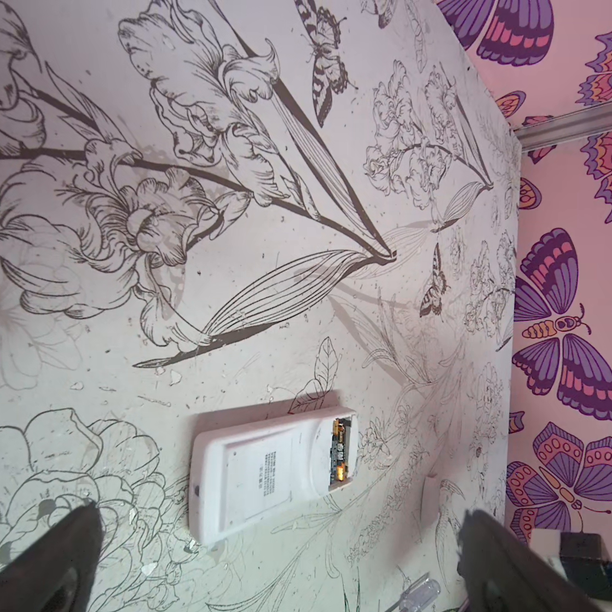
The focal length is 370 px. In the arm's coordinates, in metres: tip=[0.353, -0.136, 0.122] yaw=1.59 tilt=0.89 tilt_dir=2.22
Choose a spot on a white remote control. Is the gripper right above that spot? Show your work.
White remote control: at (263, 472)
Going straight down, the gripper lands at: (104, 439)
Offset right in the image ≈ 0.087 m
Offset up in the image ≈ -0.034 m
Image right, in the arm's axes = (cos(yaw), sin(yaw)) = (cos(1.59), sin(1.59)) = (-0.019, 1.000)
Image up, in the arm's axes = (-sin(yaw), cos(yaw)) = (-1.000, -0.019)
Move = offset right * image right + offset up * image up = 0.087 * (-0.019, 1.000) + (-0.034) * (-1.000, -0.019) = (0.032, 0.088) m
New position = tip + move = (0.353, -0.136) + (0.032, 0.088) = (0.385, -0.048) m
Length of the move = sqrt(0.032^2 + 0.088^2) = 0.094 m
Lined up (within 0.02 m)? 0.094 >= 0.02, so no
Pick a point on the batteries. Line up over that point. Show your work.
Batteries: at (342, 455)
Going straight down, the gripper lands at: (104, 439)
Offset right in the image ≈ 0.172 m
Offset up in the image ≈ -0.044 m
Image right, in the arm's axes = (cos(yaw), sin(yaw)) = (cos(1.59), sin(1.59)) = (-0.019, 1.000)
Image up, in the arm's axes = (-sin(yaw), cos(yaw)) = (-1.000, -0.019)
Move = offset right * image right + offset up * image up = 0.172 * (-0.019, 1.000) + (-0.044) * (-1.000, -0.019) = (0.041, 0.173) m
New position = tip + move = (0.353, -0.136) + (0.041, 0.173) = (0.394, 0.037) m
Length of the move = sqrt(0.041^2 + 0.173^2) = 0.178 m
Already lined up (within 0.02 m)? 0.178 >= 0.02, so no
